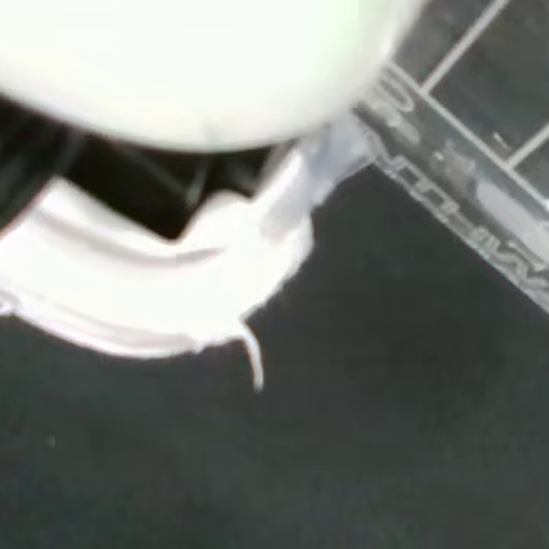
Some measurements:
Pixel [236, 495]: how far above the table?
About 0.000 m
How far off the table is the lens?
About 0.217 m
